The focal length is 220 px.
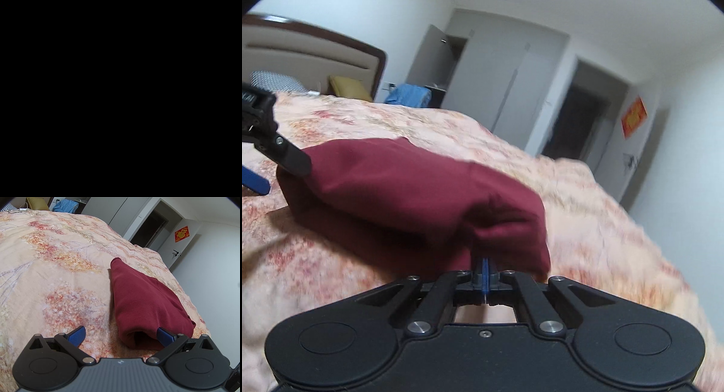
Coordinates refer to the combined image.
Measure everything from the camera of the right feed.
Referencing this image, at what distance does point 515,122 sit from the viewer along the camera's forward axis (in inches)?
111.20

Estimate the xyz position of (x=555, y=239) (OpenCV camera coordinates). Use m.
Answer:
(0.104, 0.047, 0.332)

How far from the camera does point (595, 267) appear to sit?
0.282 meters

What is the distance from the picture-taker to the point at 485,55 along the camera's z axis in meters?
2.646

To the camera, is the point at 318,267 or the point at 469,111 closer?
the point at 318,267

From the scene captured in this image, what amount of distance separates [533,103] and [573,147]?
5.996ft

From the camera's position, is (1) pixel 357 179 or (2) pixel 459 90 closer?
(1) pixel 357 179

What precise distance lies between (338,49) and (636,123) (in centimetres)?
308.0

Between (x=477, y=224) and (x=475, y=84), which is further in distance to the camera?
(x=475, y=84)

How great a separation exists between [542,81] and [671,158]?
6.176 feet

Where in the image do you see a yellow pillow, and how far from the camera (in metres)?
(347, 88), 1.402 metres

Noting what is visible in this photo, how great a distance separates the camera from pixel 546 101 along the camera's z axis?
2.669m

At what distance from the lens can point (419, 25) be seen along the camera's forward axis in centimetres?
215.6

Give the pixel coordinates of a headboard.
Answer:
(302, 51)

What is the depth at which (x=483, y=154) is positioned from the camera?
80.5 cm

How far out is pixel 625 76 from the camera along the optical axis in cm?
227.3

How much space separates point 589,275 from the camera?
10.14 inches

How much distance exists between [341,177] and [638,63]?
359.5 centimetres

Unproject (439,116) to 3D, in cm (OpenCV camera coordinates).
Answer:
(-34.6, -66.2, 151.6)
